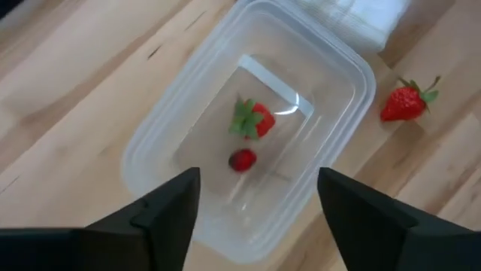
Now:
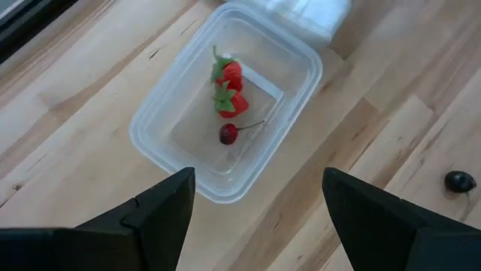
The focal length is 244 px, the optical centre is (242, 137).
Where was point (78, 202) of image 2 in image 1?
hidden
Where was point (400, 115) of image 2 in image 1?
[452, 139]
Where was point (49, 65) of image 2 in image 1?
[17, 63]
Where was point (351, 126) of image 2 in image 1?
[393, 152]
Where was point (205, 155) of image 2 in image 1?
[216, 184]
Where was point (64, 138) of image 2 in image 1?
[38, 159]
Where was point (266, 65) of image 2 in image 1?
[295, 71]
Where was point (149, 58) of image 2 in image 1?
[148, 57]
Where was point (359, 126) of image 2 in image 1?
[403, 151]
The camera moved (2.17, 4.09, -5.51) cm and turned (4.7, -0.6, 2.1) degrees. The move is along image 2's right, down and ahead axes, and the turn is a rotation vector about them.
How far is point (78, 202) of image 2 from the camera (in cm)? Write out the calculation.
Same point in image 1: hidden, so can't triangulate
Depth ≈ 25.2 cm
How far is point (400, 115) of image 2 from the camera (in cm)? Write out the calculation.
Same point in image 1: (452, 139)
Lens distortion: small
Corrected for the turn = (452, 139) rotated by (-4.7, 0.6, -2.1) degrees = (457, 151)
Parallax in x = 457 - 400 = 57 px
Pixels from centre = 457 - 242 = 215 px
Depth = (focal length × move right - pixels from centre × move ahead) / parallax = (244 × 2.17 - 215 × (-5.51)) / 57 = (529.48 - (-1184.65)) / 57 = 1714.13 / 57 = 30.1 cm
